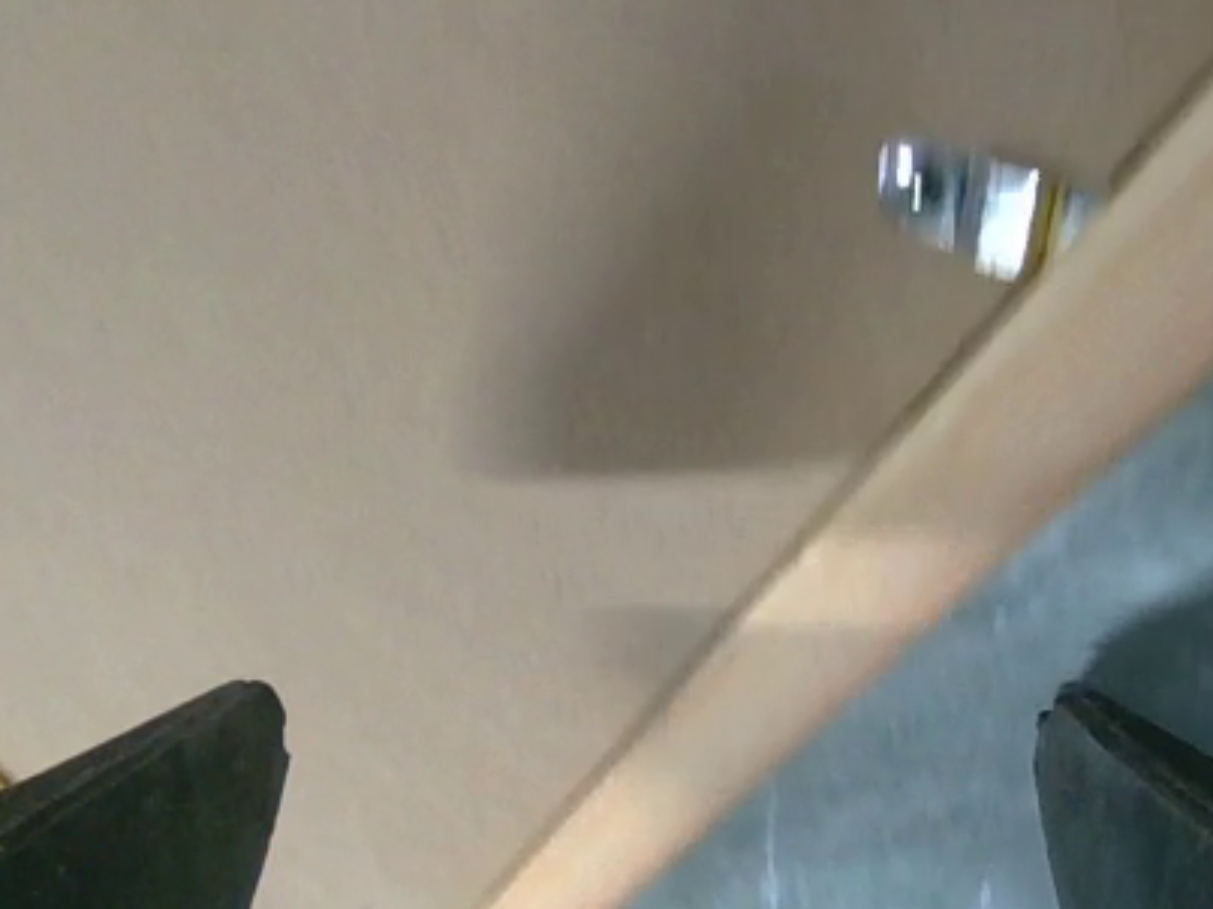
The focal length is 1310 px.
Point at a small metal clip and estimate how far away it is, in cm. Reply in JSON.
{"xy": [991, 209], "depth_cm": 12.1}
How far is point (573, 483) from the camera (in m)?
0.167
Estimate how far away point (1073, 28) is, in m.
0.110
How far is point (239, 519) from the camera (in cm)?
20.7
